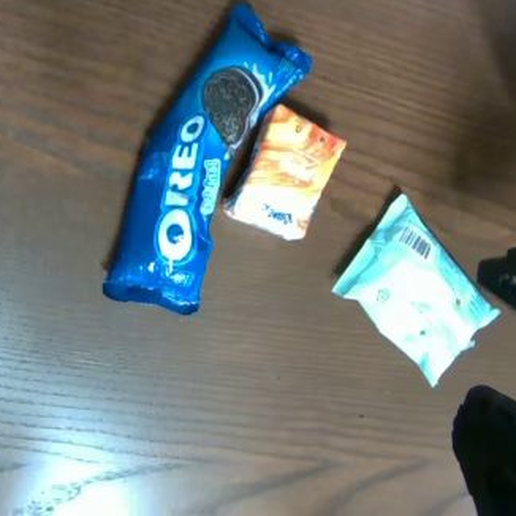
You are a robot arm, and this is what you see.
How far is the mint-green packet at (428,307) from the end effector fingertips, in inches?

My estimate: 13.3 inches.

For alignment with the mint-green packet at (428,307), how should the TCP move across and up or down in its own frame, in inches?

Go 6.5 inches right and 5.9 inches down.

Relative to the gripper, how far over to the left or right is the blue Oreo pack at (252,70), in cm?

Maybe 2.6 centimeters right.

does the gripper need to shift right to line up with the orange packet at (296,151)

Yes.

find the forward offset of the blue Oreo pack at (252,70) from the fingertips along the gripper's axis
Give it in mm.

About 246 millimeters along the axis.

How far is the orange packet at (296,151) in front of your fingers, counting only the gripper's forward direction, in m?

0.235 meters forward.

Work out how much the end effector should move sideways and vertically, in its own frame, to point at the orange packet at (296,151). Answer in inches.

Go 2.1 inches right and 0.9 inches down.

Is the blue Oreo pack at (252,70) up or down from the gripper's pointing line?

You'd move up.

